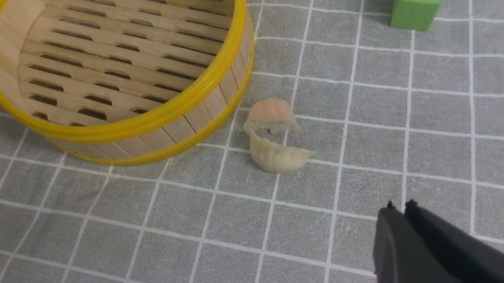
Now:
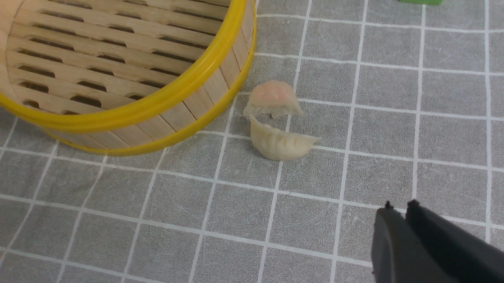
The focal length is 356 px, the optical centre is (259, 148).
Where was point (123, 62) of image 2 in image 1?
[129, 78]
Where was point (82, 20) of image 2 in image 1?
[91, 39]
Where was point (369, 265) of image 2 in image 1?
[361, 272]
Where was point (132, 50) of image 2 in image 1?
[137, 67]
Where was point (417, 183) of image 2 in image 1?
[406, 195]
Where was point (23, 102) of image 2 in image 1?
[33, 114]
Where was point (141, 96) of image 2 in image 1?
[145, 110]
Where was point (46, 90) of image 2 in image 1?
[55, 103]
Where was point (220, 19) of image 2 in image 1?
[221, 41]
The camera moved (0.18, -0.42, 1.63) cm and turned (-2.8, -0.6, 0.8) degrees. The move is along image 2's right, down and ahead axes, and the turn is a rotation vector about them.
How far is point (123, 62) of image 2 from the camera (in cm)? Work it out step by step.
Match in image 1: (129, 78)
Lens distortion: small
Without the rotation = (129, 78) rotated by (2.8, 0.6, -0.8) degrees = (131, 62)
Shift in x = 131 - 123 = 8 px, too small to triangulate
Estimated depth ~ 31.0 cm
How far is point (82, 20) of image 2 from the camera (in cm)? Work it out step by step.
Match in image 1: (91, 39)
Lens distortion: small
Without the rotation = (91, 39) rotated by (2.8, 0.6, -0.8) degrees = (91, 23)
Shift in x = 91 - 82 = 9 px, too small to triangulate
Estimated depth ~ 33.0 cm
